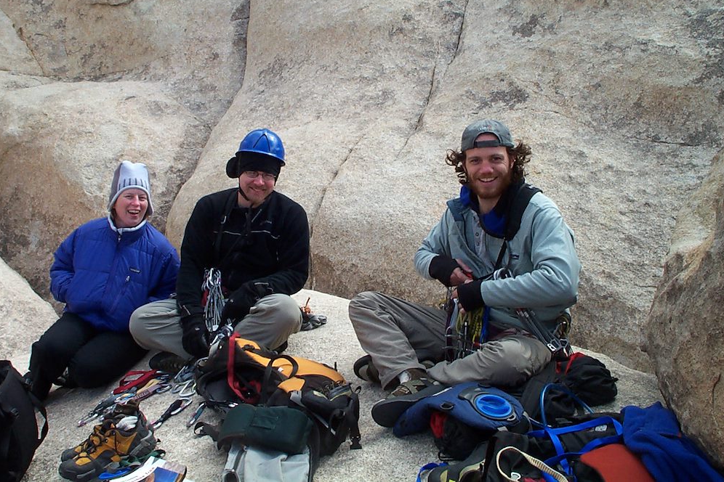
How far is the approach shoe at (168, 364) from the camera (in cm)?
501.2
